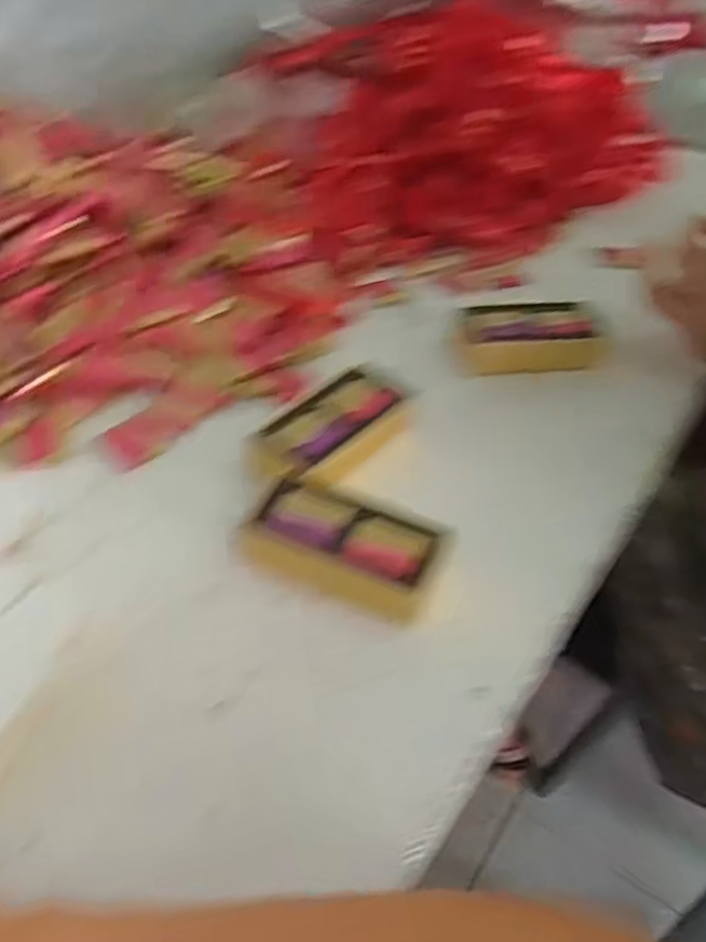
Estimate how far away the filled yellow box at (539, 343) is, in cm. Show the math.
Edges: (455, 341), (605, 334)
Real size ≈ 12.4 cm
Size in the image = √((605 - 455)² + (341 - 334)²) = 150 px
Focal length ≈ 800 px
Depth = focal length · real size / size in the image = 800 · 12.4 / 150 = 66.1 cm
